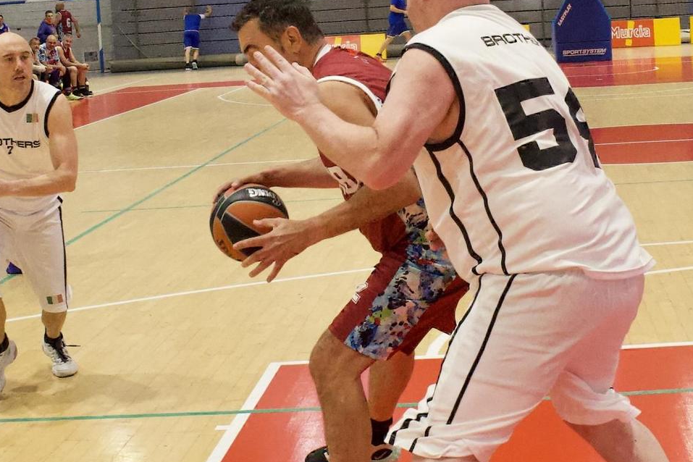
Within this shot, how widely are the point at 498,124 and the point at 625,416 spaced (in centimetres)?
92

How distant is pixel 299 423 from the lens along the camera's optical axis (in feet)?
17.9

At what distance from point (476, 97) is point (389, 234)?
1.20 m

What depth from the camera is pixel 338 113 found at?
12.3ft

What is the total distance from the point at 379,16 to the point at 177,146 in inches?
622

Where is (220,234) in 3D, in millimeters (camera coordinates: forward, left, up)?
(4385, 419, -11)

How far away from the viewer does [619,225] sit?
3.35 m

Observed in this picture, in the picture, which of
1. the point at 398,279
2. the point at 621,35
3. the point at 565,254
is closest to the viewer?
the point at 565,254

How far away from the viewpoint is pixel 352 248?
920 centimetres

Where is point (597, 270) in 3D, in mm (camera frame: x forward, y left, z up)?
(3243, -596, -96)

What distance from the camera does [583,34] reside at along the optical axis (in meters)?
25.5

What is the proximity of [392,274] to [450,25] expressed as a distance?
113 cm

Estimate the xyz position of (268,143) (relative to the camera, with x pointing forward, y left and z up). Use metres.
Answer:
(15.58, 0.92, 1.03)

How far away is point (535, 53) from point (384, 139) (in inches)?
20.0

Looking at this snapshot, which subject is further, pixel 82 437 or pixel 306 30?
pixel 82 437

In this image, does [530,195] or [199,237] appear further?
[199,237]

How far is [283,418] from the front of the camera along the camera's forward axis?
218 inches

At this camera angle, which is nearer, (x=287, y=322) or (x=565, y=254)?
(x=565, y=254)

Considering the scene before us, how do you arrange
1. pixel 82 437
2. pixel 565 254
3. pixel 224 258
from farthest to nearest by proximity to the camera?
1. pixel 224 258
2. pixel 82 437
3. pixel 565 254

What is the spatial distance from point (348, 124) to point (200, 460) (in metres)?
2.30

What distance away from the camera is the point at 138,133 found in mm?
17869

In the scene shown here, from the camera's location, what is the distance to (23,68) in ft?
20.1

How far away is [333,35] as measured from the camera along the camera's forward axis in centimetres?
3085
